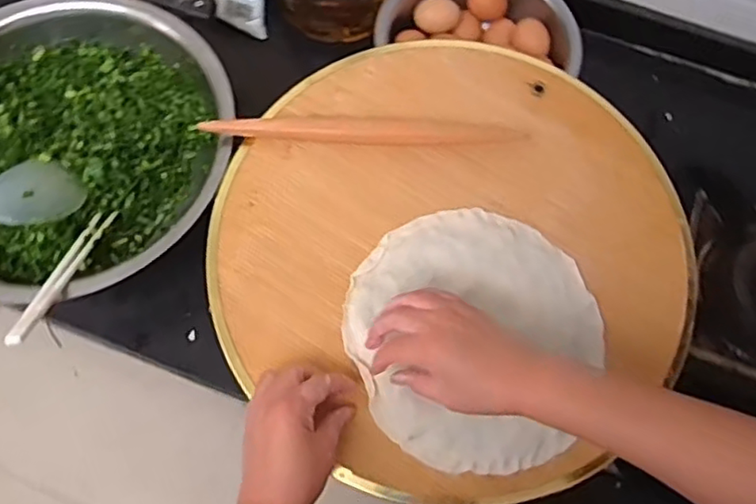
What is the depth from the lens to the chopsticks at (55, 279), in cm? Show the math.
Opposite edges: (108, 214), (11, 345)
Real size across the view ~ 15.5 cm
Size in the image = sqrt((108 - 11)**2 + (345 - 214)**2) = 163 px
Focal length ~ 630 px
Distance from the camera = focal length * real size / size in the image = 630 * 15.5 / 163 = 59.9 cm
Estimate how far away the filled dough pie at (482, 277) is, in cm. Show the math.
Opposite edges: (477, 208), (477, 475)
Real size across the view ~ 23.7 cm
Size in the image = 475 - 208 = 267 px
Distance from the camera = focal length * real size / size in the image = 630 * 23.7 / 267 = 55.9 cm
